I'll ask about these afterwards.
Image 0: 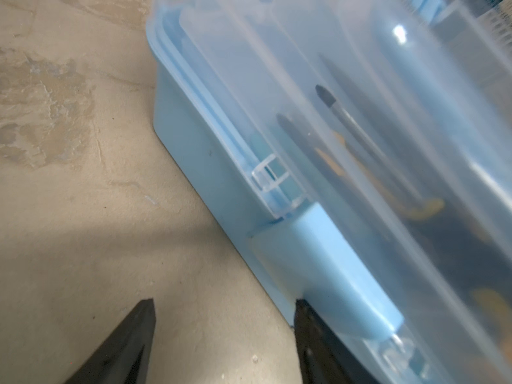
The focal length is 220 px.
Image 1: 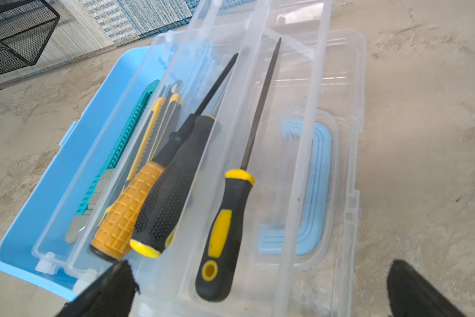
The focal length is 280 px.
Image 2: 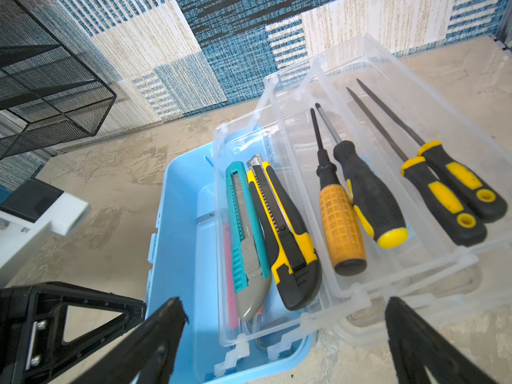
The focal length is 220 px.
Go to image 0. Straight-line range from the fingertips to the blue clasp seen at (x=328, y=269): 1.9 in.
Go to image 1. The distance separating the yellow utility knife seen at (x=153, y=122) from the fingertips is 7.8 in.
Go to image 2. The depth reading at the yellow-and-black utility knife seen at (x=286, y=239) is 7.1 in.
